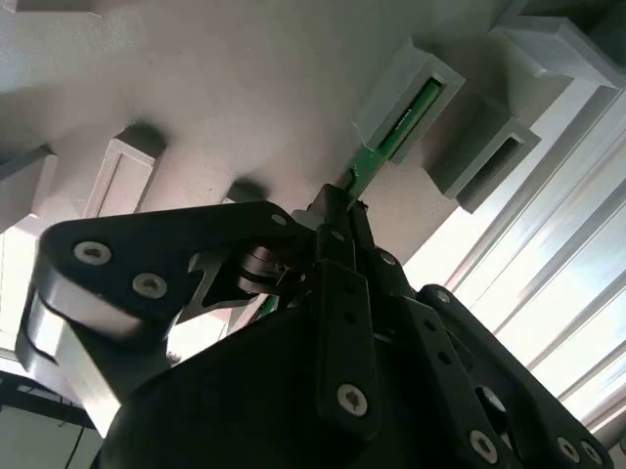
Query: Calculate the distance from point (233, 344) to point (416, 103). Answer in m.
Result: About 0.096 metres.
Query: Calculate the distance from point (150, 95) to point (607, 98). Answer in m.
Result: About 0.181 metres.
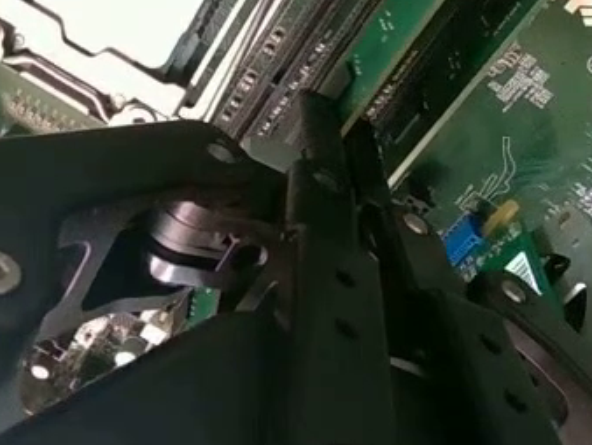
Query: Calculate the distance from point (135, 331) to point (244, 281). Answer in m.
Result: About 0.124 metres.
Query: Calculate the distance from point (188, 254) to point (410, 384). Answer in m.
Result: About 0.041 metres.
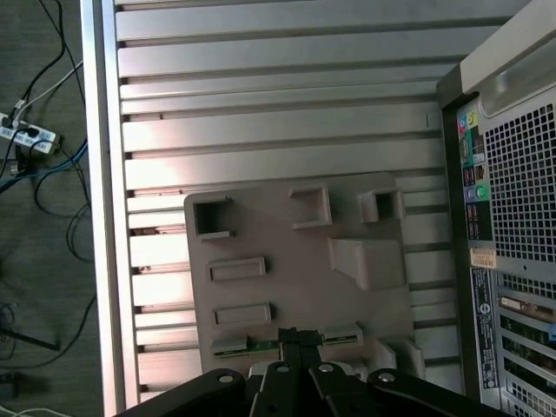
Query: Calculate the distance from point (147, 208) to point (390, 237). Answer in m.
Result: About 0.252 metres.
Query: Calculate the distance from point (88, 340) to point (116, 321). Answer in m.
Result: About 0.985 metres.
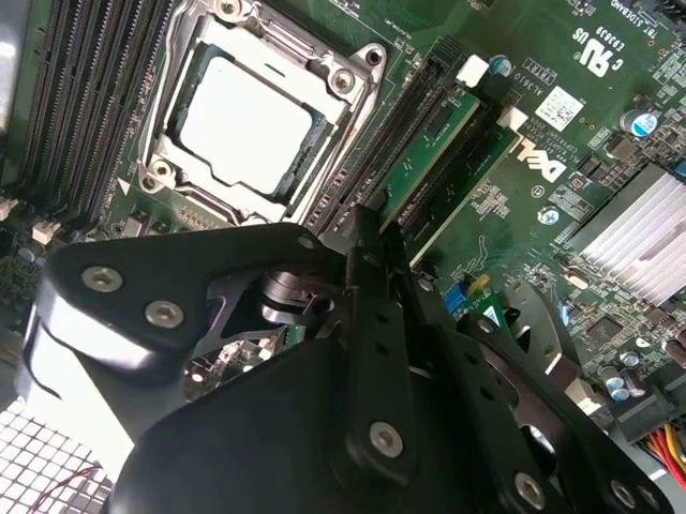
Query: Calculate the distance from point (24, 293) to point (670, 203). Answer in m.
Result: About 0.305 metres.
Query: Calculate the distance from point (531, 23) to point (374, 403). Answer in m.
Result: About 0.139 metres.
